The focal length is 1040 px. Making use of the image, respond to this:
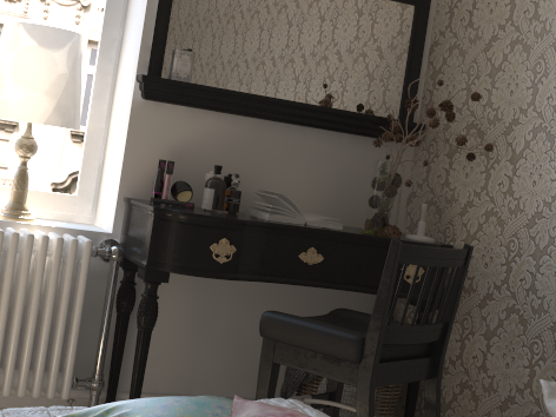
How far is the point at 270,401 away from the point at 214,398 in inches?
19.5

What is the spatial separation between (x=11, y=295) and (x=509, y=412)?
1.62 m

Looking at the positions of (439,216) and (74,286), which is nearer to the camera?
(74,286)

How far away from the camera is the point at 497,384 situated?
11.0 ft

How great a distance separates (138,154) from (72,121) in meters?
0.26

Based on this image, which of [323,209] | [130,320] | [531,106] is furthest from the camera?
[323,209]

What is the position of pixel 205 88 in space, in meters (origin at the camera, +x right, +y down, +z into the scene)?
(-0.25, -0.41, 3.55)

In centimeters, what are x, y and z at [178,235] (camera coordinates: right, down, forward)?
(-31, 8, 322)

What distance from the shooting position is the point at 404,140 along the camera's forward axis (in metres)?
3.61

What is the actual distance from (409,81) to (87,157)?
123cm

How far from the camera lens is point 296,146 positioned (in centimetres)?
378

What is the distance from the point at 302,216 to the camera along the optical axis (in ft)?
11.5

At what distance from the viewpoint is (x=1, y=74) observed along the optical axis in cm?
334

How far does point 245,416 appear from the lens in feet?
4.79

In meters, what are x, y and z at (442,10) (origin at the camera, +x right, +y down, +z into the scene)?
(0.62, -0.75, 3.91)

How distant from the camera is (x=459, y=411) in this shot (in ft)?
11.6

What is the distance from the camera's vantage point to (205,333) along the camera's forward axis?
3.71 m

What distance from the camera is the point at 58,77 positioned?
11.0 ft

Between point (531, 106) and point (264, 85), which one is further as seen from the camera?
point (264, 85)

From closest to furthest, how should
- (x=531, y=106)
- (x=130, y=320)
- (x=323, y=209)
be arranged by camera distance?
(x=531, y=106), (x=130, y=320), (x=323, y=209)

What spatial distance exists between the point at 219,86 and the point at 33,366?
3.74 ft

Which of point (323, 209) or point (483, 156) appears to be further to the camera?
point (323, 209)

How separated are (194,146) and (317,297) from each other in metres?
0.74
